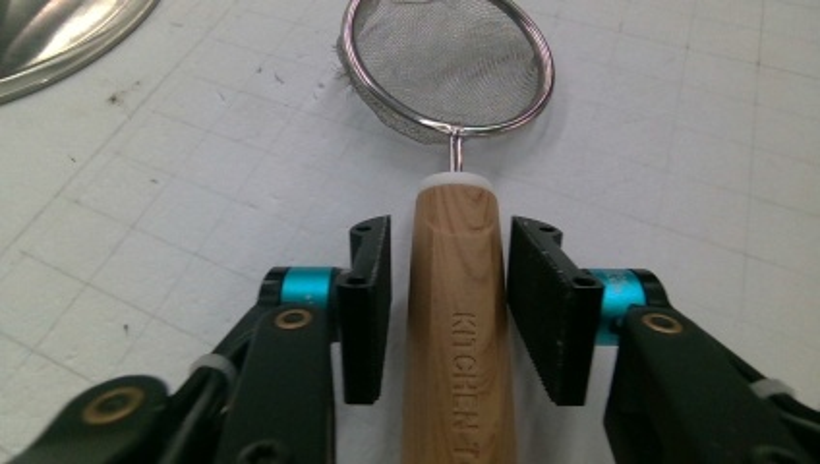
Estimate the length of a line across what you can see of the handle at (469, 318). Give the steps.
Physical span ~ 1.9 cm
Edge pixels: (409, 318), (505, 318)
Span in the image = 505 - 409 = 96 px
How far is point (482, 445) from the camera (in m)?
0.07
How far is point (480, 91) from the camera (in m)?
0.14
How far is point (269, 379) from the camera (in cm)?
5.1
